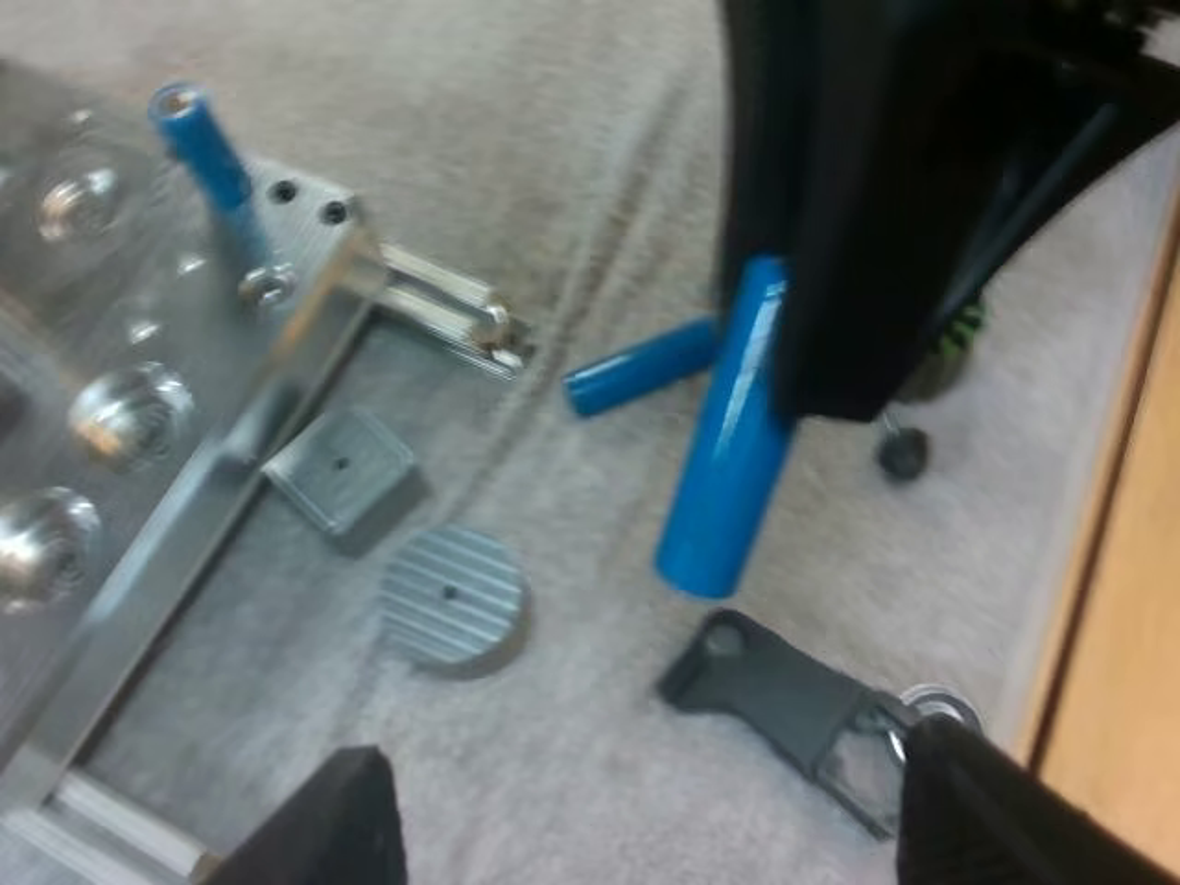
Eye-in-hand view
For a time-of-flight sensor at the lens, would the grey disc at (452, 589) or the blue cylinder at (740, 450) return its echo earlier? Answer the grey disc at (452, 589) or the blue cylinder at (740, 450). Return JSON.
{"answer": "the blue cylinder"}

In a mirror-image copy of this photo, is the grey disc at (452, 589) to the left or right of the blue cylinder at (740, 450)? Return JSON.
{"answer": "right"}

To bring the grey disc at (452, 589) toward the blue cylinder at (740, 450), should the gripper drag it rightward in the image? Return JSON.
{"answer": "yes"}

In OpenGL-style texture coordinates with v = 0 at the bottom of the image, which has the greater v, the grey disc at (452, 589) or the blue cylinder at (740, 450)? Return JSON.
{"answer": "the blue cylinder"}

